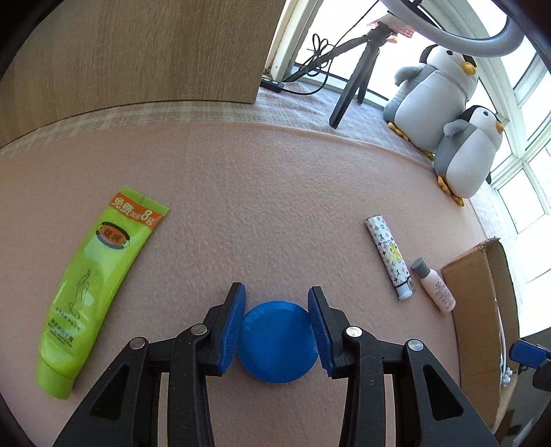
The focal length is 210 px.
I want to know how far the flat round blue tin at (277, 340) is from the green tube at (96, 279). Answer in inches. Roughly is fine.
4 in
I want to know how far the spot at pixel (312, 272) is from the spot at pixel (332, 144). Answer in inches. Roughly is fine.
7 in
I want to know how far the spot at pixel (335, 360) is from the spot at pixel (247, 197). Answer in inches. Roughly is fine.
5 in
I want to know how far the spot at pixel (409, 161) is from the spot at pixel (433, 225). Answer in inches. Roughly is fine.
5 in
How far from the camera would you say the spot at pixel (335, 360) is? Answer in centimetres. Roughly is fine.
7 cm
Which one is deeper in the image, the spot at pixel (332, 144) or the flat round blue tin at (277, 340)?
the spot at pixel (332, 144)
